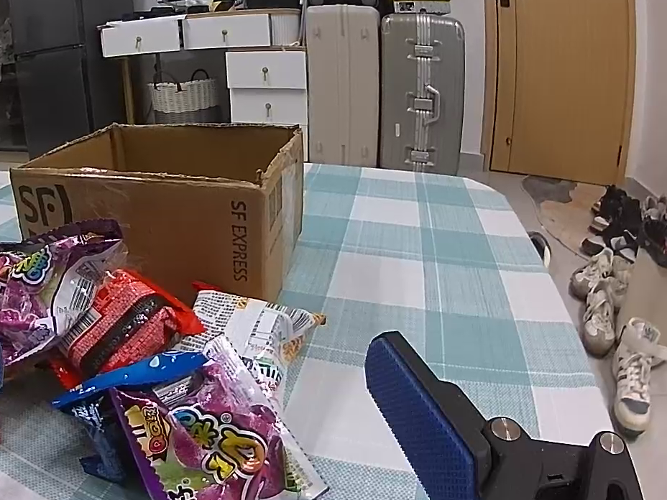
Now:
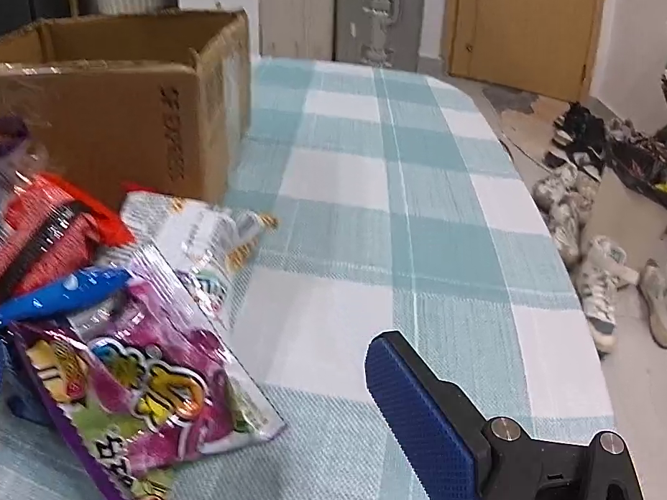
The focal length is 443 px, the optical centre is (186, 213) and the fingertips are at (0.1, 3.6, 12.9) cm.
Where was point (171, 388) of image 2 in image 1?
[237, 449]
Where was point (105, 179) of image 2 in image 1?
[177, 277]
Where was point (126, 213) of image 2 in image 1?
[198, 308]
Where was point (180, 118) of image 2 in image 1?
[246, 228]
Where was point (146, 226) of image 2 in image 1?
[215, 319]
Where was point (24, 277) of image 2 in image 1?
[111, 356]
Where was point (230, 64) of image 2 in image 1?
[288, 177]
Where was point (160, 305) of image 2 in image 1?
[229, 384]
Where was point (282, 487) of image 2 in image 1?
out of view
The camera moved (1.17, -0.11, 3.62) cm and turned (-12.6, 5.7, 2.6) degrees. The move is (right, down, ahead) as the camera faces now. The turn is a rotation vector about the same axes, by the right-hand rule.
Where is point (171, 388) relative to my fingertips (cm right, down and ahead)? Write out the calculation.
In image 1: (237, 449)
Lens distortion: too large to triangulate
Estimated depth ~ 13.0 cm
Right of the camera ~ -0.5 cm
Down from the camera ~ 5.4 cm
Offset = (right, down, depth) - fingertips = (-0.5, 5.4, 13.0) - (0.1, 3.6, 12.9) = (-0.6, 1.8, 0.1) cm
Between the fingers? maybe
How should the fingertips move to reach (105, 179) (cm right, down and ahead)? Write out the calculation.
In image 1: (177, 277)
Lens distortion: small
With the camera's turn undone = (177, 277) rotated by (12.6, -5.7, -2.6) degrees = (133, 180)
Disparity in x = 133 - 105 = 28 px
Pixels from centre = 133 - 186 = -53 px
Depth = (focal length * move right - pixels from centre * move ahead) / disparity = (443 * 1.17 - (-53) * 3.62) / 28 = (518.31 - (-191.86)) / 28 = 710.17 / 28 = 25.4 cm
Right of the camera = (x - centre x) * depth / focal length = (105 - 186) * 25.4 / 443 = -4.6 cm
Down from the camera = (y - centre y) * depth / focal length = (179 - 213) * 25.4 / 443 = -1.9 cm
Offset = (right, down, depth) - fingertips = (-4.6, -1.9, 25.4) - (0.1, 3.6, 12.9) = (-4.7, -5.5, 12.5) cm
Between the fingers? no
